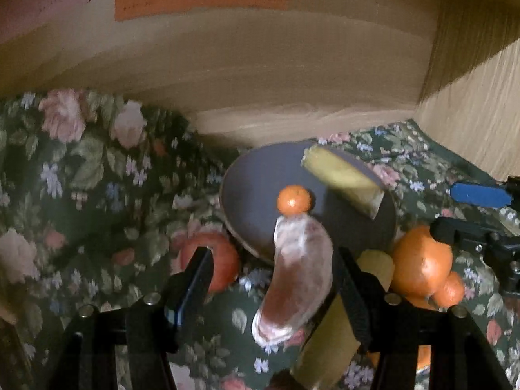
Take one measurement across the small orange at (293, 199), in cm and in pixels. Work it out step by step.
True span ≈ 3.4 cm
Edge pixels: (276, 202), (310, 197)
Span in the image = sqrt((310 - 276)^2 + (202 - 197)^2) = 34 px
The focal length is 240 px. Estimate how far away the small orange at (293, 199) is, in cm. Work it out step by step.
Depth = focal length * true span / span in the image = 240 * 3.4 / 34 = 24.0 cm
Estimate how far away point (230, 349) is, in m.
0.147
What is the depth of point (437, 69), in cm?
34.0
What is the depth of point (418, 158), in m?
0.363
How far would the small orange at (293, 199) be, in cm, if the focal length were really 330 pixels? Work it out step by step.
Depth = focal length * true span / span in the image = 330 * 3.4 / 34 = 33.0 cm
